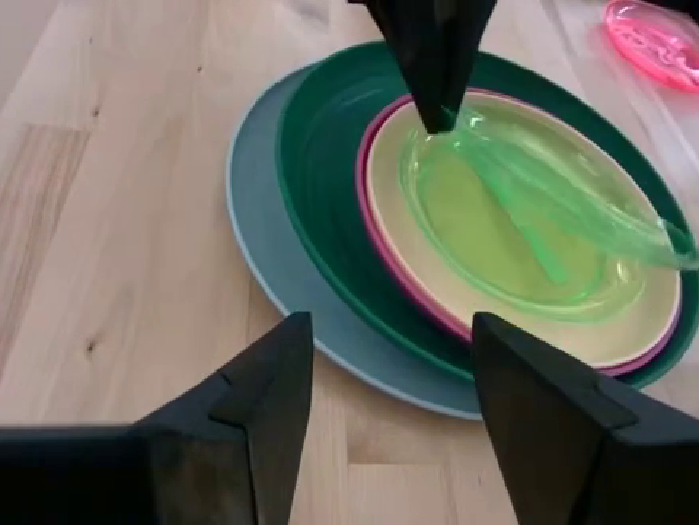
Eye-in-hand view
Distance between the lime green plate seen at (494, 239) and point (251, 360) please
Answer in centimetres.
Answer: 20.9 centimetres
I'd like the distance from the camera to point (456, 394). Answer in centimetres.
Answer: 21.2 centimetres
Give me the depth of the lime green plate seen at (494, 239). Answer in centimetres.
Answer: 26.2 centimetres
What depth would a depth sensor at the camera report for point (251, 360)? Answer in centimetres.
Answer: 7.8 centimetres
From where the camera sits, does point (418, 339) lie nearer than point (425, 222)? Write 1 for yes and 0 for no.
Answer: 1
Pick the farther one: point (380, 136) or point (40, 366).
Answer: point (380, 136)
